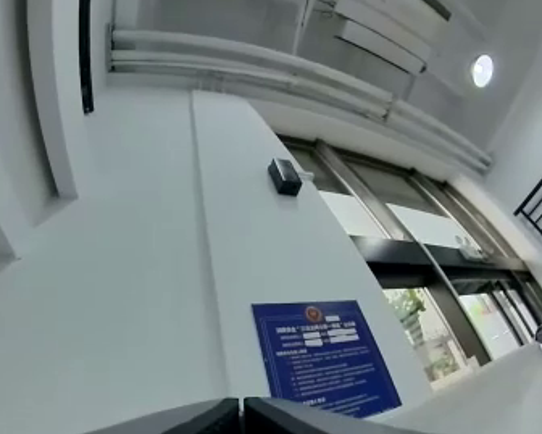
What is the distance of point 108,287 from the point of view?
451 millimetres

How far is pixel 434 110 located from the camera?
4152mm

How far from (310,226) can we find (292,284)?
0.953ft

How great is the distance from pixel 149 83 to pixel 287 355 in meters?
2.663

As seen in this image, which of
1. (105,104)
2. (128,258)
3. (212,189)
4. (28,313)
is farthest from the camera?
(105,104)

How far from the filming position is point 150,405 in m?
0.289

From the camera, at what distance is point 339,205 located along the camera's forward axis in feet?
6.541

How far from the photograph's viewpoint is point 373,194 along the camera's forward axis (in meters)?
2.032

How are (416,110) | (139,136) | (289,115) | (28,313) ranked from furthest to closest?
(416,110) → (289,115) → (139,136) → (28,313)

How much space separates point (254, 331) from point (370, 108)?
3437mm

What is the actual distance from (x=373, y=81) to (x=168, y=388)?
4.251 metres

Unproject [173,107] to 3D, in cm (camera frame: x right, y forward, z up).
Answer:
(-67.7, 169.4, 82.5)

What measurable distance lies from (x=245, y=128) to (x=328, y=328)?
136.6 centimetres

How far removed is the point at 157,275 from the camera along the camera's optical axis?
51.6 centimetres

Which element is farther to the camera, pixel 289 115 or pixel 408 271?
pixel 289 115

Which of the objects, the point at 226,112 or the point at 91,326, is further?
the point at 226,112

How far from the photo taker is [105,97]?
5.554ft

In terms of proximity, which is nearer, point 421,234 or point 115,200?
point 115,200

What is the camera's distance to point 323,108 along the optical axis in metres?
2.889

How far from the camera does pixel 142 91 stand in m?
2.013

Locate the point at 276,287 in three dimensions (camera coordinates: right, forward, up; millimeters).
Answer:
(16, 575, -170)

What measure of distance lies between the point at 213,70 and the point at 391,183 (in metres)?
2.490

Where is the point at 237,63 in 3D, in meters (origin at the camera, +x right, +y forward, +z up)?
(-0.291, 2.371, 1.555)
